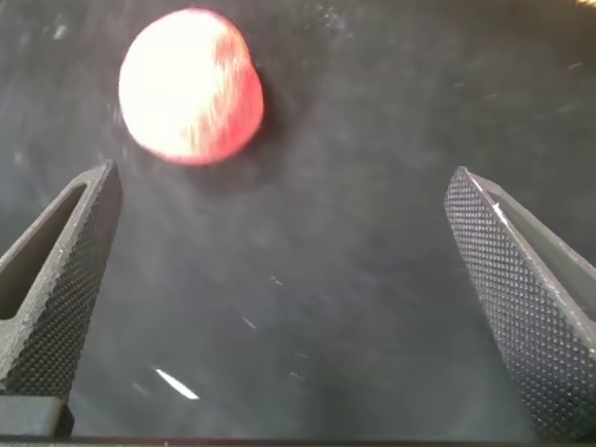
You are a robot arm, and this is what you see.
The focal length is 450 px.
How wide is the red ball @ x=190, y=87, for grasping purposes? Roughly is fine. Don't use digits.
Sixty-six millimetres.
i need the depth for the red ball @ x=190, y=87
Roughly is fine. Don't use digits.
One hundred ninety-five millimetres.
